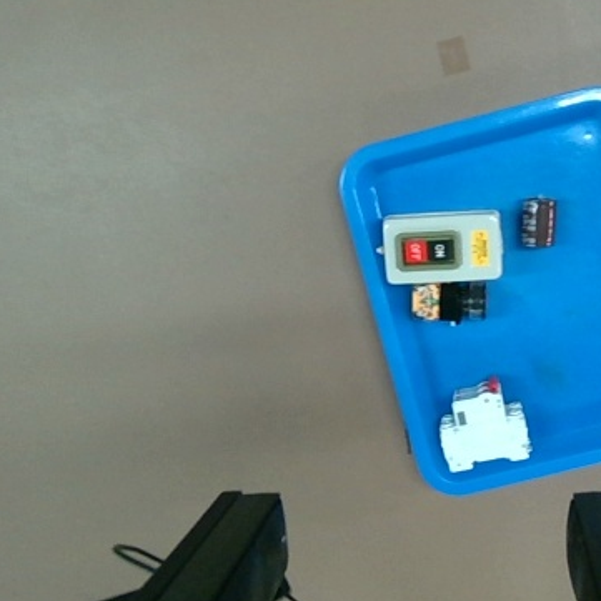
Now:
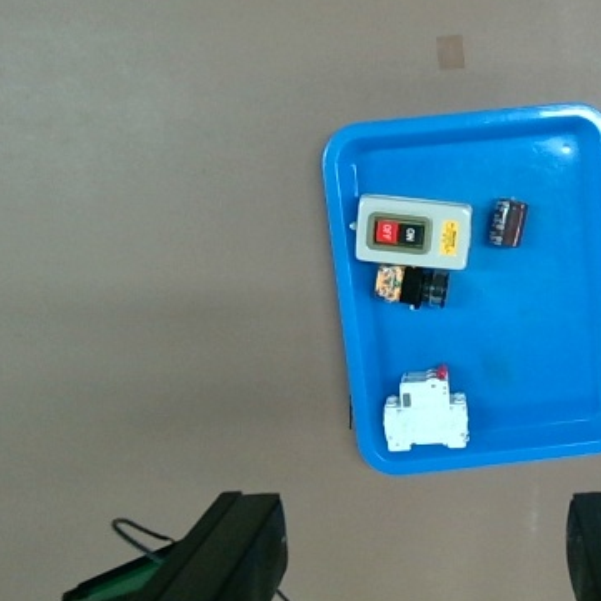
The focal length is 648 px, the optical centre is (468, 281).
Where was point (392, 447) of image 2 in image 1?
[453, 467]
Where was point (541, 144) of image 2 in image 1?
[562, 134]
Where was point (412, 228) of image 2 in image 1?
[440, 244]
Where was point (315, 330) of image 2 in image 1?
[359, 359]
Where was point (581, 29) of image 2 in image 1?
[586, 8]
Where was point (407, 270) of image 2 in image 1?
[442, 287]
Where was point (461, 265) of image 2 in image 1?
[497, 273]
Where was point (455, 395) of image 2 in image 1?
[510, 406]
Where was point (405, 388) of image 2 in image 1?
[458, 407]
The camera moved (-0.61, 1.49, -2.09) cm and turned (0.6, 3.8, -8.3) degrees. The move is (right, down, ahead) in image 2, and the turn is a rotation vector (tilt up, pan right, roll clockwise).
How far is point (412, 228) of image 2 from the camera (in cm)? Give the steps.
Same point in image 1: (440, 244)
Lens distortion: small
Corrected for the turn = (440, 244) rotated by (-0.6, -3.8, 8.3) degrees = (402, 244)
Disparity in y = 244 - 228 = 16 px
Pixels from centre = 244 - 281 = -37 px
Depth = (focal length * move down - pixels from centre * move ahead) / disparity = (648 * 1.49 - (-37) * (-2.09)) / 16 = (965.52 - 77.33) / 16 = 888.19 / 16 = 55.5 cm
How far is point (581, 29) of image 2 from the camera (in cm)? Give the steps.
Same point in image 1: (586, 8)
Lens distortion: small
Corrected for the turn = (586, 8) rotated by (-0.6, -3.8, 8.3) degrees = (579, 36)
Disparity in y = 36 - 29 = 7 px, too small to triangulate
Depth ~ 58.9 cm
